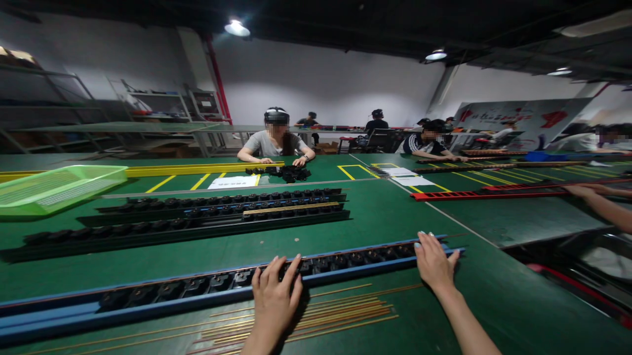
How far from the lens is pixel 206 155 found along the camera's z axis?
356.6cm

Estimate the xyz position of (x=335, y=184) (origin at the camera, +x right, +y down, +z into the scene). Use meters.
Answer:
(0.087, 0.055, 0.833)

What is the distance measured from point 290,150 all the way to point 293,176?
2.072ft

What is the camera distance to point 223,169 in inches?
38.73

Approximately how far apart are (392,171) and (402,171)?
9.6cm

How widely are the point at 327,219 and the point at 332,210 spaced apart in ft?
0.14

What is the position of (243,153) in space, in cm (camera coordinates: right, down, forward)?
(-60.4, -24.2, 121.7)

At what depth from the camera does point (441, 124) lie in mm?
1501

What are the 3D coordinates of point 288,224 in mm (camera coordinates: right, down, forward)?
(-100, 208, 503)

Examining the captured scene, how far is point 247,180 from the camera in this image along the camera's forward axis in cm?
86.9

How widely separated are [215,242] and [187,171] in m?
0.74

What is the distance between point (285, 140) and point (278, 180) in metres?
0.65

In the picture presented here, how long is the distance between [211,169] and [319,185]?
71.8 centimetres

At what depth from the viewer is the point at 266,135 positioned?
1273 mm

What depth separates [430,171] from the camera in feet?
3.74

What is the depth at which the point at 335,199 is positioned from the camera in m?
0.66

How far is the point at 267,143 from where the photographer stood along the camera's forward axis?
135.2cm

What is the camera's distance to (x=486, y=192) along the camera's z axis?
821 millimetres
